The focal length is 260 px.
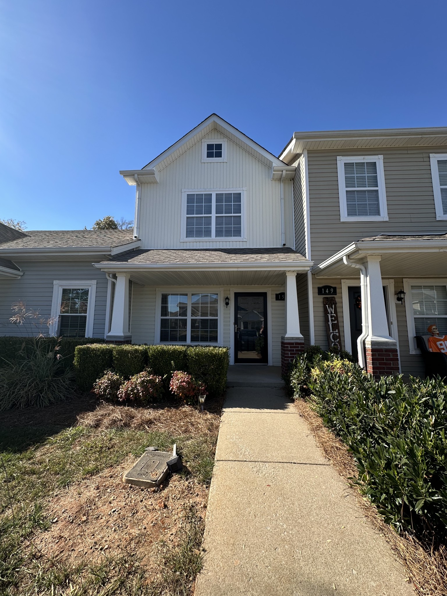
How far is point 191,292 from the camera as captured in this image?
8.37 metres

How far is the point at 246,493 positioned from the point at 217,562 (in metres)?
0.76

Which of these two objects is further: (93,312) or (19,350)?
(93,312)

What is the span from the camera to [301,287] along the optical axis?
760cm

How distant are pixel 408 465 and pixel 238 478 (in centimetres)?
156

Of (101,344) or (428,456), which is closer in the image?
(428,456)

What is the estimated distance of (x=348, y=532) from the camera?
200cm

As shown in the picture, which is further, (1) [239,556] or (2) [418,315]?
(2) [418,315]

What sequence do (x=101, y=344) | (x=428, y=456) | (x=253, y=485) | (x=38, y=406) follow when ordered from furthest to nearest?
(x=101, y=344) > (x=38, y=406) > (x=253, y=485) > (x=428, y=456)

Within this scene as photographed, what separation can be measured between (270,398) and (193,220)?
5849mm

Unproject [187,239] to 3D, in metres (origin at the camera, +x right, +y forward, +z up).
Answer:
(-1.16, 8.20, 1.85)

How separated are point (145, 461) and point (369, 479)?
2.25 m

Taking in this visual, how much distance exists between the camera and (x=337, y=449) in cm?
323

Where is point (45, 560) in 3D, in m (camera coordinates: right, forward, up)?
(-1.23, 1.79, -1.82)

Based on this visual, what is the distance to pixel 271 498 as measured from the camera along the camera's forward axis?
94.0 inches

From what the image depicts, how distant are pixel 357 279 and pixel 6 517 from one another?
7404 mm

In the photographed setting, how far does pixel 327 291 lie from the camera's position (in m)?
6.71

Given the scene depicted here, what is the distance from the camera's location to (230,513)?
7.22ft

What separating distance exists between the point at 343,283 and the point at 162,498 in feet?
20.2

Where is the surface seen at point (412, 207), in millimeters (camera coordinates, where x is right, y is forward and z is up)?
(4960, 6738, 2360)

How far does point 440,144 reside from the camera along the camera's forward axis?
6.82 meters

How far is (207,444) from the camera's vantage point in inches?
133

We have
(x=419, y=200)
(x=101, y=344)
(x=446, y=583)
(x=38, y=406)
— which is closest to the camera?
(x=446, y=583)
